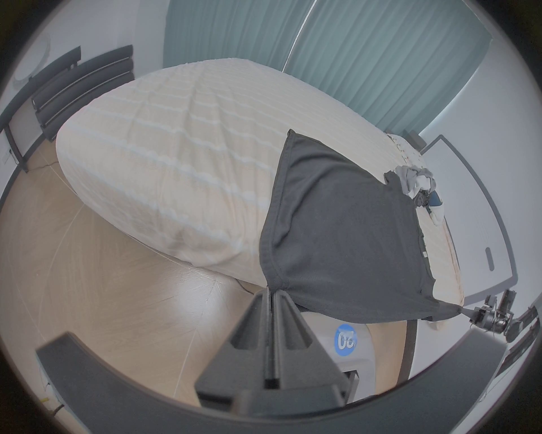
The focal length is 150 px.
How distant is the point at 205,146 from the point at 167,108?
a. 4.4 centimetres b. 19.0 centimetres c. 9.1 centimetres
b
Quick one: depth of the point at 172,99?
a. 62.8 centimetres b. 28.5 centimetres c. 42.3 centimetres d. 93.0 centimetres
b
In terms of distance to the camera, which is greater: the point at 204,325 or the point at 167,108?
a. the point at 204,325 b. the point at 167,108
a
